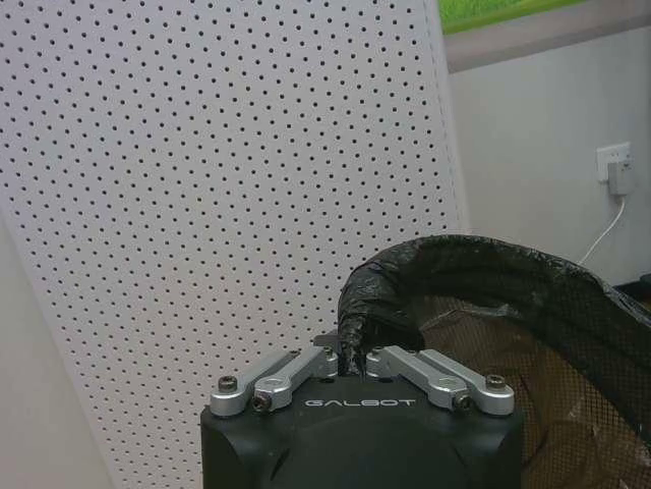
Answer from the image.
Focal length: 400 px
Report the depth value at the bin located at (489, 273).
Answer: Around 291 millimetres
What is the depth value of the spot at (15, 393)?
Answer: Around 539 millimetres
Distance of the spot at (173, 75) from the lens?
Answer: Around 424 millimetres
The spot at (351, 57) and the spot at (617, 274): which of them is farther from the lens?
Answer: The spot at (617, 274)
